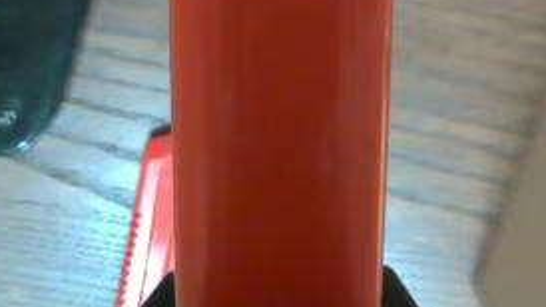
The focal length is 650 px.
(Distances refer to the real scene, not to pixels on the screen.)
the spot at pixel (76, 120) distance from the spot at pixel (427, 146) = 13.3 centimeters
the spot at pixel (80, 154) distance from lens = 24.9 centimeters
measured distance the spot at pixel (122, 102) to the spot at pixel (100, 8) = 3.6 centimeters
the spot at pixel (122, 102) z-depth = 24.2 centimeters
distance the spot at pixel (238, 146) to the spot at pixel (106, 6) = 18.2 centimeters
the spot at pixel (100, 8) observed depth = 22.9 centimeters
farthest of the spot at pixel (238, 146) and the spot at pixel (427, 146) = The spot at pixel (427, 146)
